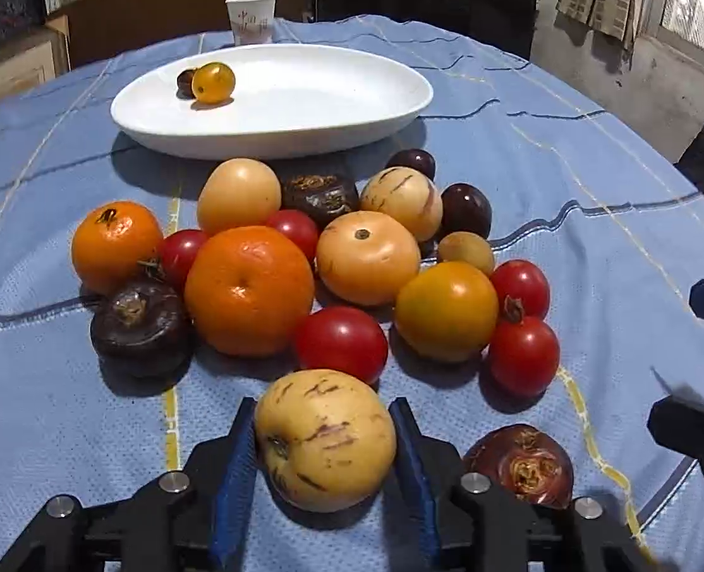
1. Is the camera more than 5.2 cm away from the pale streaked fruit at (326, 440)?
Yes
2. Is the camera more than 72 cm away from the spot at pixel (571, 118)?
No
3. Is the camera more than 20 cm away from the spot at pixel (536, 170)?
Yes
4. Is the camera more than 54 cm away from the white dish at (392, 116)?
No
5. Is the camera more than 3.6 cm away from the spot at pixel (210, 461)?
Yes
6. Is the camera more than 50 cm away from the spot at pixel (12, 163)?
No
